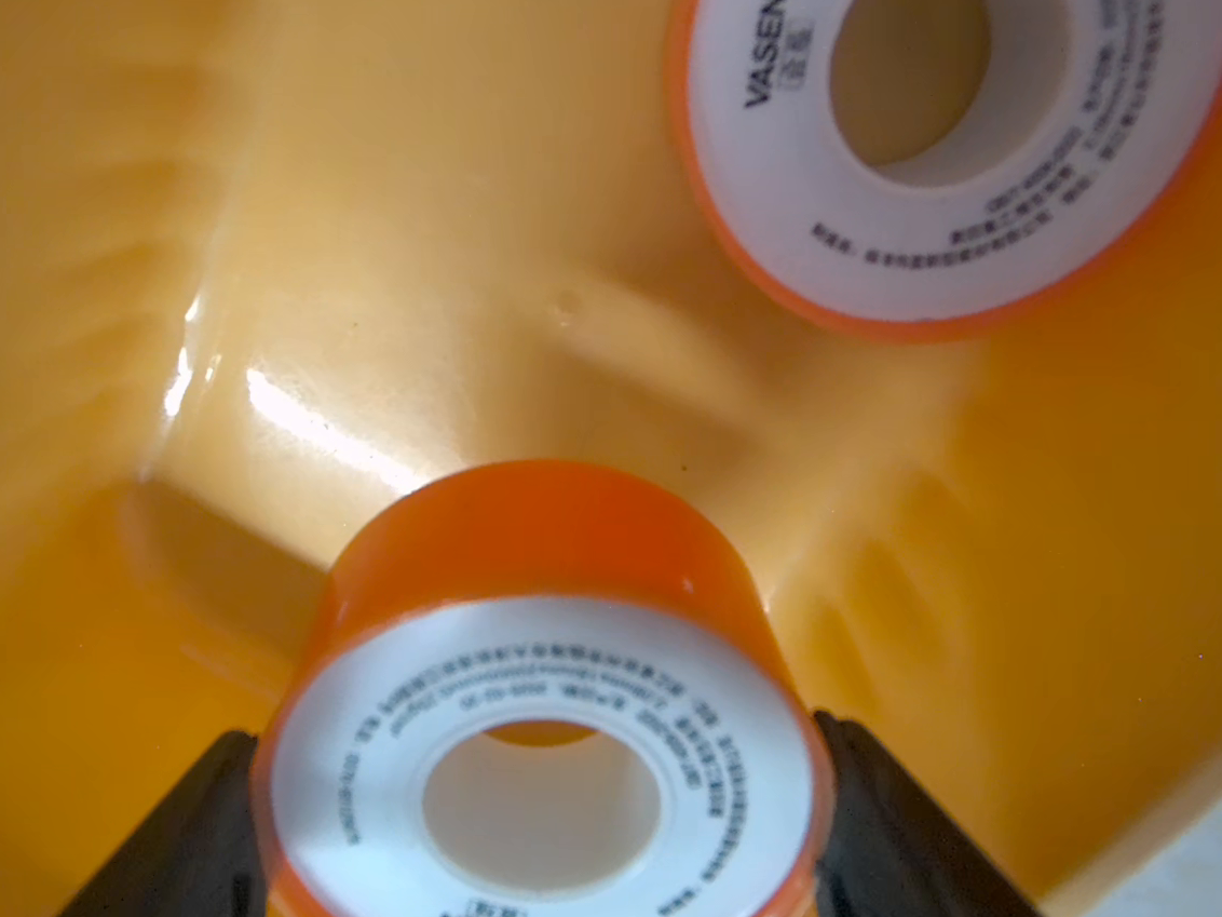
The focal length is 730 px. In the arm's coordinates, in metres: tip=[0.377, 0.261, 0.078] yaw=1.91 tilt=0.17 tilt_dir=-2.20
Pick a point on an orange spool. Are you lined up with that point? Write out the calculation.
Orange spool: pixel (733, 809)
Going straight down, the gripper lands at: (574, 515)
Error right in the image ≈ 0.025 m
Error up in the image ≈ -0.005 m
Image right, in the arm's axes = (cos(yaw), sin(yaw)) = (cos(1.91), sin(1.91)) = (-0.333, 0.943)
Image up, in the arm's axes = (-sin(yaw), cos(yaw)) = (-0.943, -0.333)
Move = error right * image right + error up * image up = 0.025 * (-0.333, 0.943) + (-0.005) * (-0.943, -0.333) = (-0.004, 0.025) m
Goal = tip + move = (0.377, 0.261) + (-0.004, 0.025) = (0.373, 0.286) m
Distance to move = sqrt((-0.004)^2 + 0.025^2) = 0.025 m
Lined up (within 0.02 m)? 0.025 >= 0.02, so no
